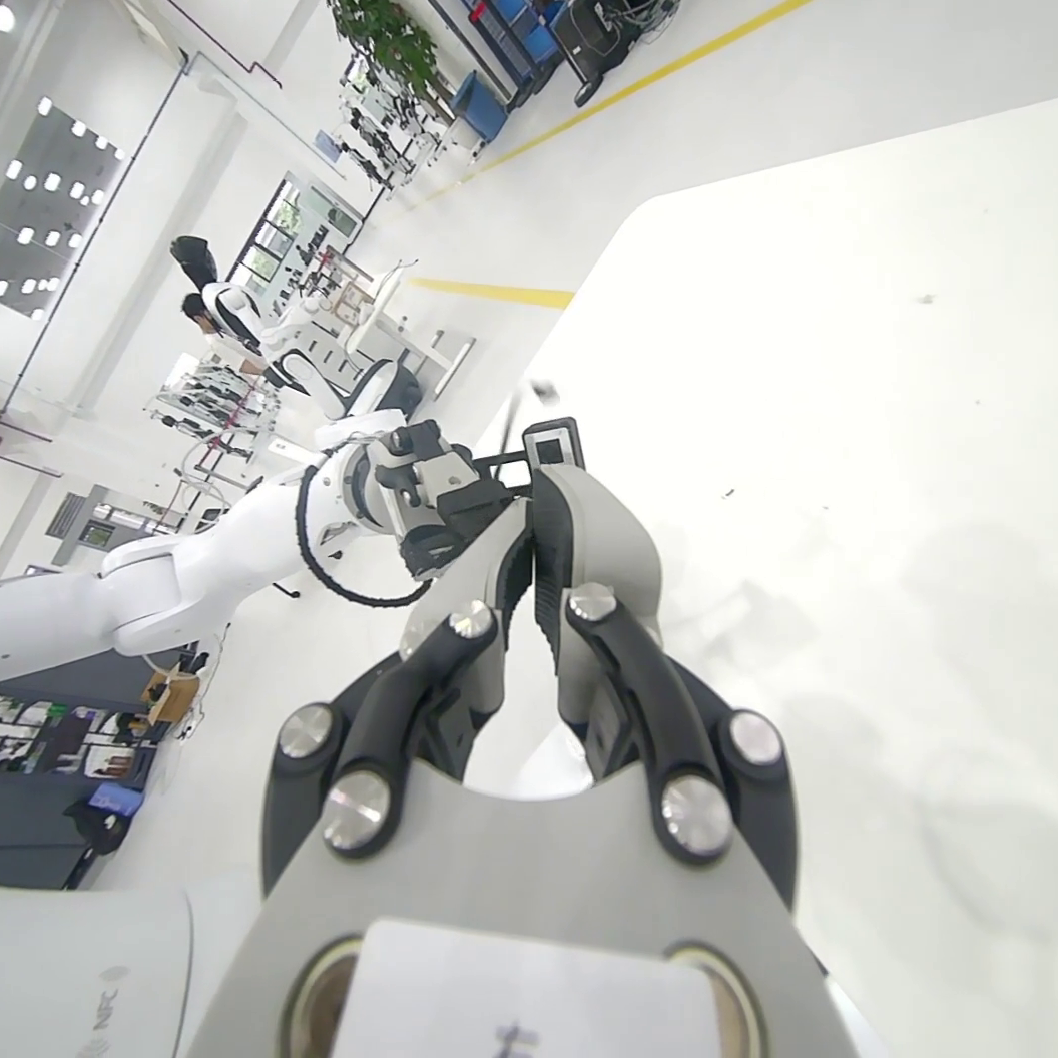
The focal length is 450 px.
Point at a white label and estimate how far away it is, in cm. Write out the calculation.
Pixel: (432, 990)
Opposite edges: (351, 988), (709, 988)
Span in pixels = 709 - 351 = 358 px
Physical span ~ 3.7 cm
Distance = focal length * physical span / span in pixels = 450 * 3.7 / 358 = 4.7 cm
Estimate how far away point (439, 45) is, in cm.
413.7
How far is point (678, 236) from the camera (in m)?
0.633
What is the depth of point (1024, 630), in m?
0.241
